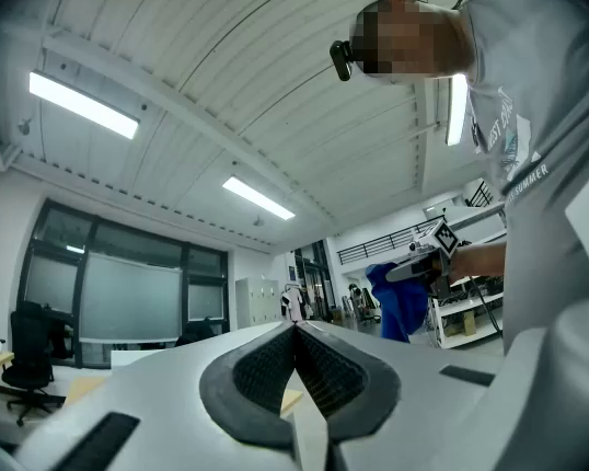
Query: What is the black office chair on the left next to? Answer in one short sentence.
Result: The black office chair is next to the large dark-framed windows.
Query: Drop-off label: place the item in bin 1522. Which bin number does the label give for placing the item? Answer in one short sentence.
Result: The label says bin 1522.
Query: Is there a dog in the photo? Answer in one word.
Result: No
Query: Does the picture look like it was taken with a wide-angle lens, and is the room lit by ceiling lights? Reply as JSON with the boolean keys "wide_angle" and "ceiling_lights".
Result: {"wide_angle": true, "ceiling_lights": true}
Query: Of the blue cloth at x=399, y=300 and pixel x=247, y=305, which one is farther from the camera?
Result: Pixel x=247, y=305 is further.
